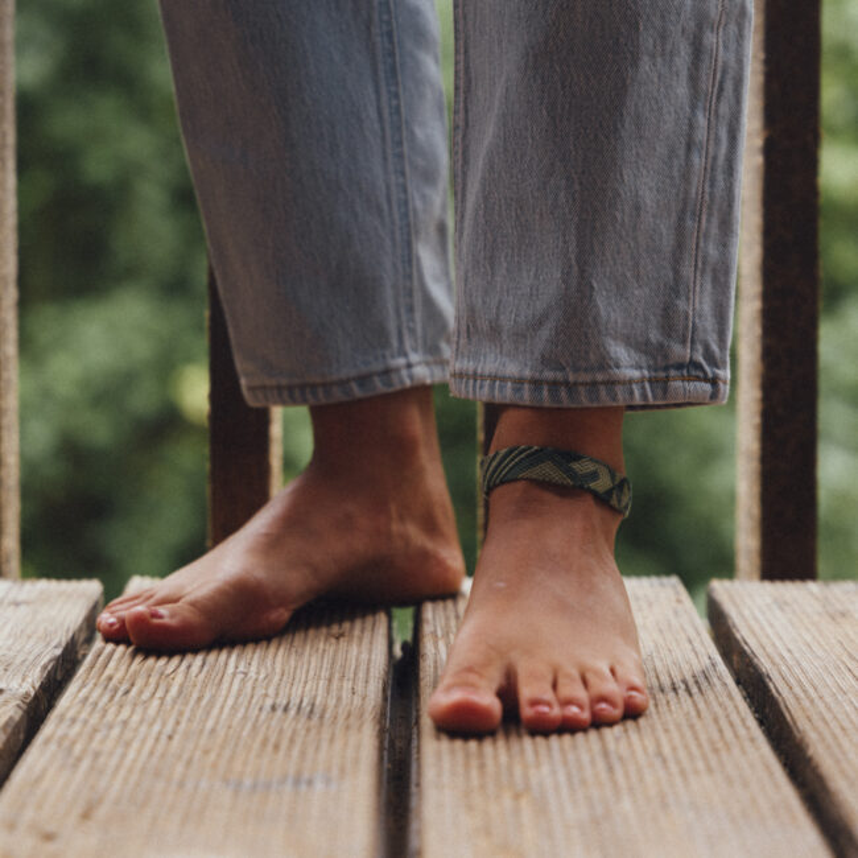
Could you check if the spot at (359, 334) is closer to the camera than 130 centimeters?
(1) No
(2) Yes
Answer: 2
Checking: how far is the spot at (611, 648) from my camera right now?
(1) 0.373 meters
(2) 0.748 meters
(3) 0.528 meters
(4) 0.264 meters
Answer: 2
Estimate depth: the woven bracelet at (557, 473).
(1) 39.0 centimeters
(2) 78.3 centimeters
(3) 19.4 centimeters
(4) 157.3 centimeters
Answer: 2
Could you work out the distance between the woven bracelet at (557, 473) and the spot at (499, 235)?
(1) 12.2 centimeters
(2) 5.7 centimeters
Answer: 1
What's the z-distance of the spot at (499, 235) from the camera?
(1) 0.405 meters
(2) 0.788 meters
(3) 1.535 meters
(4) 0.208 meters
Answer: 2
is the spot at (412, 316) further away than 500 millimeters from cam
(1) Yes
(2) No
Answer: 1
